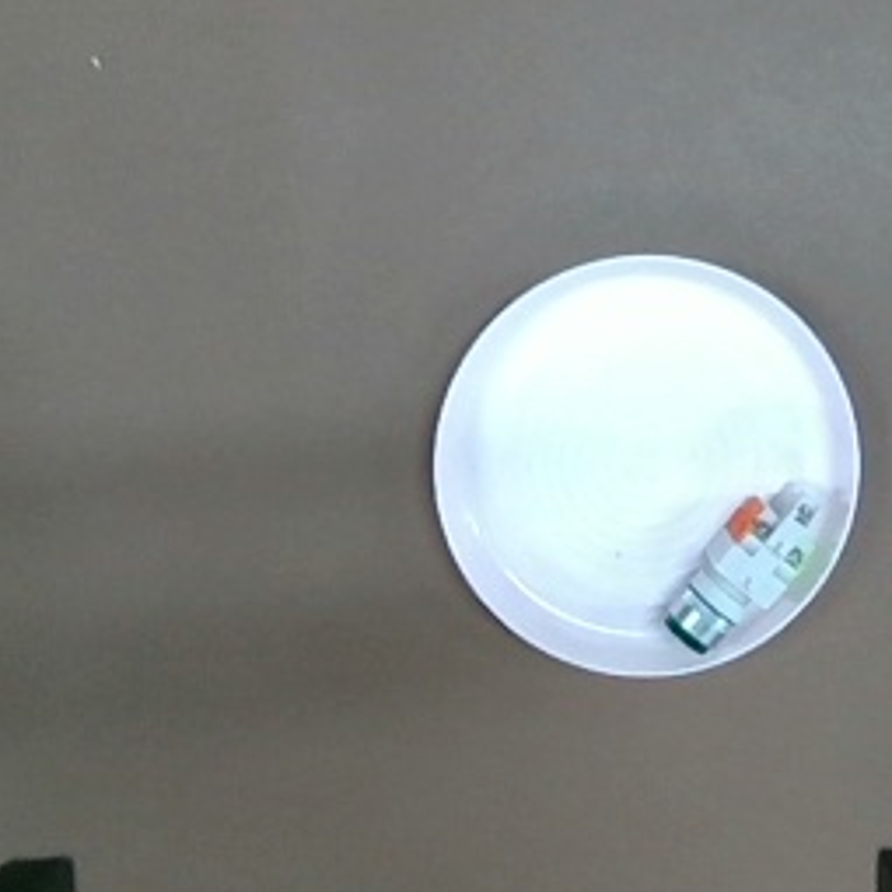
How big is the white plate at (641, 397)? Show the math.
Physical size ~ 18.5 cm
Edge pixels: (435, 466), (858, 466)
Apparent size = 858 - 435 = 423 px
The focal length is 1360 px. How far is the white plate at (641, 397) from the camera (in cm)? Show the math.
Depth = focal length * physical size / apparent size = 1360 * 18.5 / 423 = 59.5 cm
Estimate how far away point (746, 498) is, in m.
0.603
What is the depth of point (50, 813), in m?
0.619
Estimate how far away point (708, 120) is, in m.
0.591
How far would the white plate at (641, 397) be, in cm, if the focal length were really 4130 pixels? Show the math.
Depth = focal length * physical size / apparent size = 4130 * 18.5 / 423 = 180.6 cm
